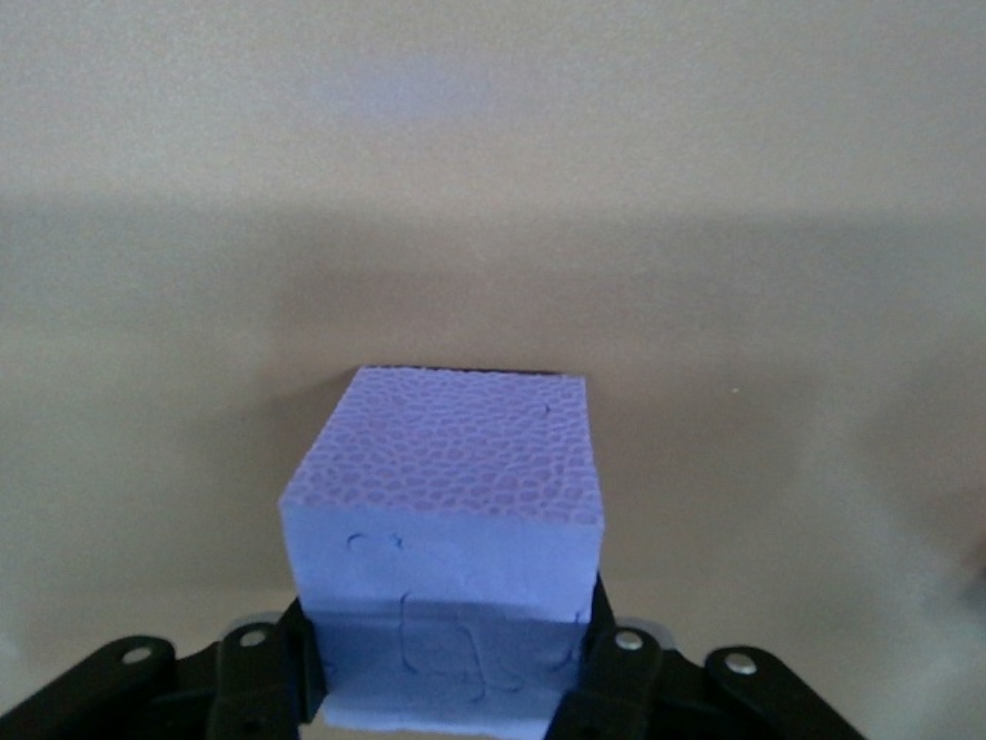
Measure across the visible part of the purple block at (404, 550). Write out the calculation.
Actual size ~ 5.5 cm
Endpoints: (286, 545), (597, 559)
Apparent size = sqrt((597 - 286)**2 + (559 - 545)**2) = 311 px
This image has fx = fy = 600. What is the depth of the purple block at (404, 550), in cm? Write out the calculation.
Distance = focal length * actual size / apparent size = 600 * 5.5 / 311 = 10.6 cm
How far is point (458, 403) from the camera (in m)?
0.138
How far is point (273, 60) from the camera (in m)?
0.134
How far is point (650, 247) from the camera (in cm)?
16.0
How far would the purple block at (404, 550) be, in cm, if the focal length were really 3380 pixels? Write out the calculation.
Distance = focal length * actual size / apparent size = 3380 * 5.5 / 311 = 59.8 cm
